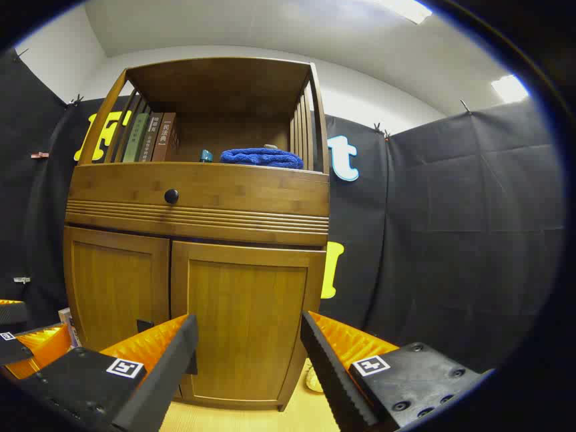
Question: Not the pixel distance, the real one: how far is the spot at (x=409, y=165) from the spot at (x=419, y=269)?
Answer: 60.0 centimeters.

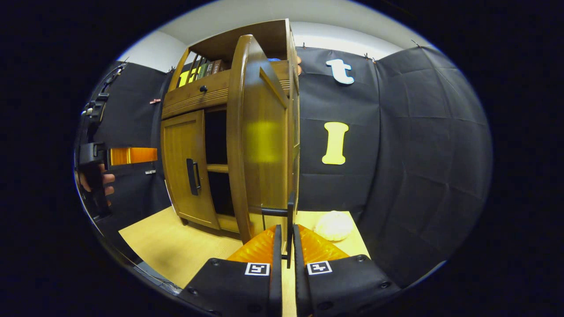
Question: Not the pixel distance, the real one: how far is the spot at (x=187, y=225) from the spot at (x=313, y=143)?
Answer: 93.1 centimeters.

